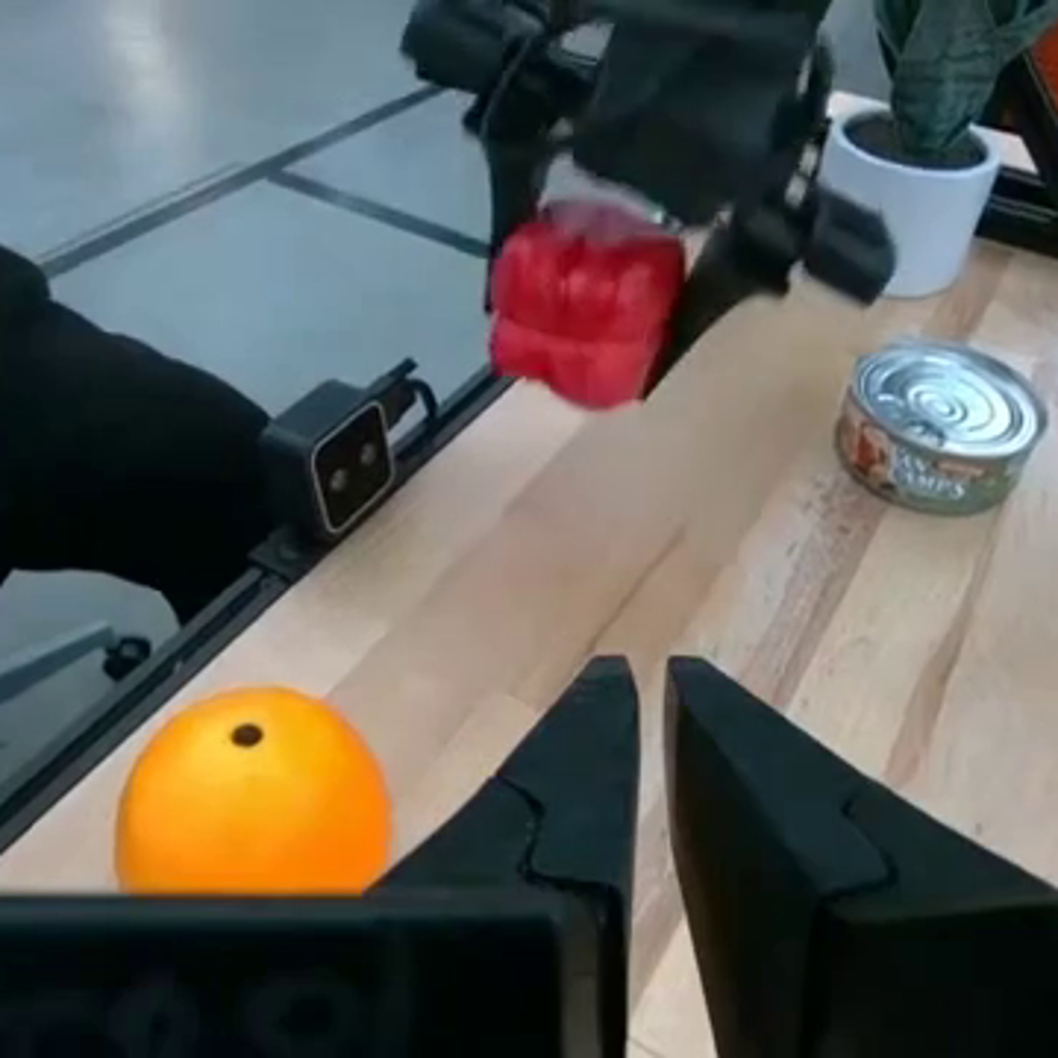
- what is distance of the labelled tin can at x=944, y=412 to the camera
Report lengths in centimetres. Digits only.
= 41.1
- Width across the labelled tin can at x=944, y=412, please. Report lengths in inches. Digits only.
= 3.0
